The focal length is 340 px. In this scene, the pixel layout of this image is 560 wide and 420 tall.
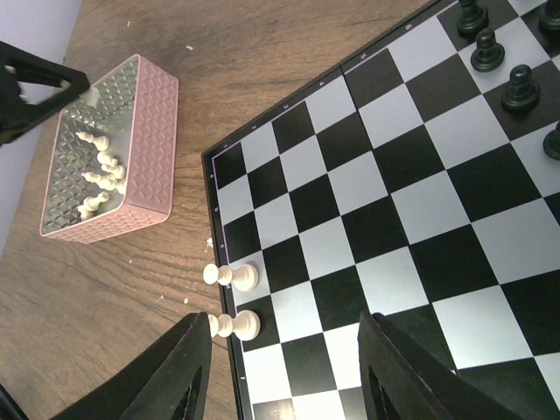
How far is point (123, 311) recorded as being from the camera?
0.347 meters

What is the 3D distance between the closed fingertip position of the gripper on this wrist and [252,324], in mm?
136

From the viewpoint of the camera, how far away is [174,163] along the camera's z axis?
0.351 meters

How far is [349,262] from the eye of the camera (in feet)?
0.663

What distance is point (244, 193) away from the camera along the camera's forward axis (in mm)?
264

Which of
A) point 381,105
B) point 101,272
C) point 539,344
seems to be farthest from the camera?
point 101,272

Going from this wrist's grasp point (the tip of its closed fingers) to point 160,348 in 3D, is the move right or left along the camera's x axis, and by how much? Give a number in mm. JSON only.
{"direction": "left", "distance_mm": 26}

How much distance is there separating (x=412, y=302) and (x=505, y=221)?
2.34 inches

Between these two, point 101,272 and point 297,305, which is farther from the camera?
point 101,272

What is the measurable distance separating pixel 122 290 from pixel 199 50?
10.75 inches

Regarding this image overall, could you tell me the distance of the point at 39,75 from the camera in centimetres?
28.3

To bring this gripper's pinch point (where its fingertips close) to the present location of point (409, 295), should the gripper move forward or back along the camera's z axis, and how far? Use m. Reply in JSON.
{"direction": "forward", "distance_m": 0.084}

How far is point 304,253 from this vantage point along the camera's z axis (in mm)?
221

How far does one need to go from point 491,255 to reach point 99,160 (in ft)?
1.337

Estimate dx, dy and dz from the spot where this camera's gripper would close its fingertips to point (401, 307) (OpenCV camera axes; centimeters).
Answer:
(6.4, 1.7, 8.5)

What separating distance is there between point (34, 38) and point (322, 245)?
730mm

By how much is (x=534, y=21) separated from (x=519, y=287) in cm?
13.6

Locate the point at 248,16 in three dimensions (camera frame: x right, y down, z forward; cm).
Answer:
(-2.9, -19.4, 33.9)

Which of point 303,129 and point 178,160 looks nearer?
point 303,129

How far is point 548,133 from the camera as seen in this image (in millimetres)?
160

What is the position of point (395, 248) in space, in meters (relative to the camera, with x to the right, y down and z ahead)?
(0.065, 0.021, 0.189)

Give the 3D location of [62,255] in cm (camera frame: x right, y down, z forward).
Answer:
(-28.8, 6.0, 45.1)

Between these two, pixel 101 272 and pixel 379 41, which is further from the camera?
pixel 101 272

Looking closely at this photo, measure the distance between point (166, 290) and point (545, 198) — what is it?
0.949ft

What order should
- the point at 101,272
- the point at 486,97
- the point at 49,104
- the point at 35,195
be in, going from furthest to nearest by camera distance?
the point at 35,195, the point at 101,272, the point at 49,104, the point at 486,97

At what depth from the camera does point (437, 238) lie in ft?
0.582

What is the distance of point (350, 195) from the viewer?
212 millimetres
